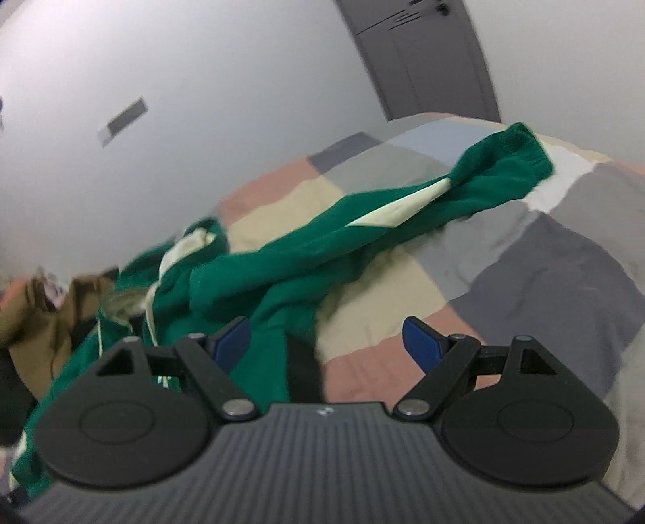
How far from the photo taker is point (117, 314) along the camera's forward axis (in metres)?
0.419

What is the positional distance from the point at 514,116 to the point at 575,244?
87.1 cm

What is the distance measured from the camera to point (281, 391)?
213mm

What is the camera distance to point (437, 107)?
1234 mm

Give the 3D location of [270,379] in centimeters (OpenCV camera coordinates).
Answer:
(-4.4, 10.4, 22.5)

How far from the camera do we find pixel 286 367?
0.759 ft

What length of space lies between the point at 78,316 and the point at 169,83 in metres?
1.317

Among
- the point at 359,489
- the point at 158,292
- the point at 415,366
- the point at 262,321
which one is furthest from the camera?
the point at 158,292

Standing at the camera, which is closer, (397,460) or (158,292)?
(397,460)

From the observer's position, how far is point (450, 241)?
0.322 meters

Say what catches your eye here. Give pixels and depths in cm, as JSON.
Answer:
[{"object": "outstretched sleeve", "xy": [423, 201], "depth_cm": 31.4}]

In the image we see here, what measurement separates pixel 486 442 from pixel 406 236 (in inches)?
12.40

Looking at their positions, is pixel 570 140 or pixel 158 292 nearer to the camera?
pixel 158 292

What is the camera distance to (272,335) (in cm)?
25.9

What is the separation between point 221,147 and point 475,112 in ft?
4.239

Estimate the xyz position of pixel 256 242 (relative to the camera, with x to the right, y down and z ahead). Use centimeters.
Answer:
(-12.1, -1.5, 51.8)

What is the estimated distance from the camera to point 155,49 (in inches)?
46.01

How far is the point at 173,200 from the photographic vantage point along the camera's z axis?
61.08 inches
